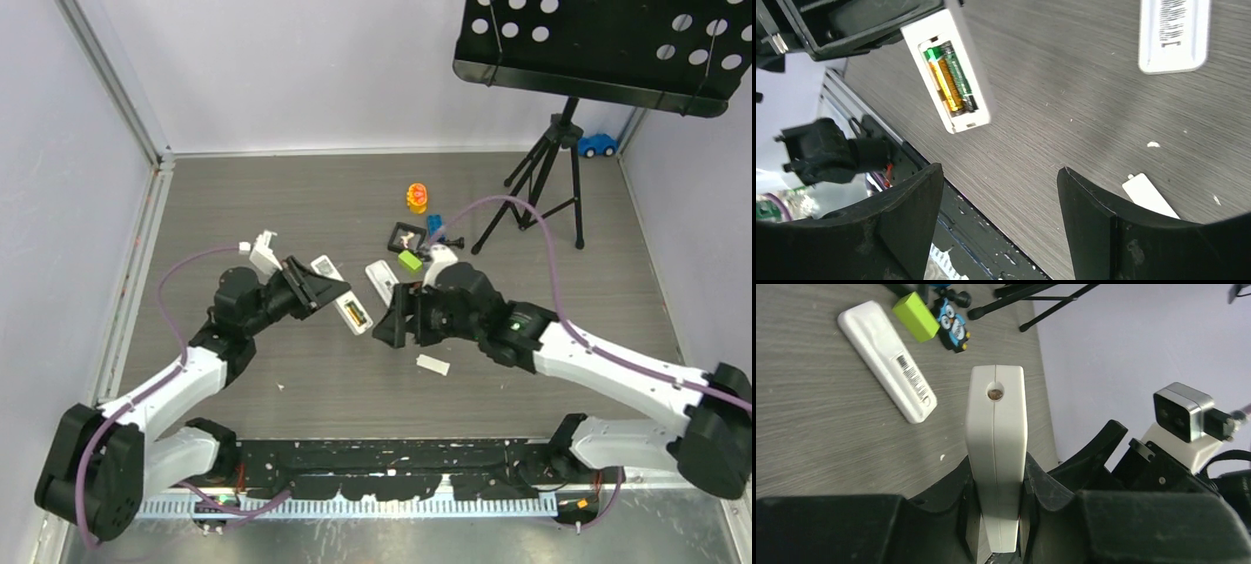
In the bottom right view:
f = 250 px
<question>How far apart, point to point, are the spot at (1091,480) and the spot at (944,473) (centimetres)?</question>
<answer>19.0 centimetres</answer>
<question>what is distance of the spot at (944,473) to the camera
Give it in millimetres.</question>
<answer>342 millimetres</answer>
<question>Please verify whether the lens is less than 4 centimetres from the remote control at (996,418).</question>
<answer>no</answer>
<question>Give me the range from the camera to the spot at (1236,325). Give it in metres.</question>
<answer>0.585 metres</answer>
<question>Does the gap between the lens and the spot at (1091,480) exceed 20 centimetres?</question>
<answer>yes</answer>
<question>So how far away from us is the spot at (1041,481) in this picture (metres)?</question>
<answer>0.096 metres</answer>
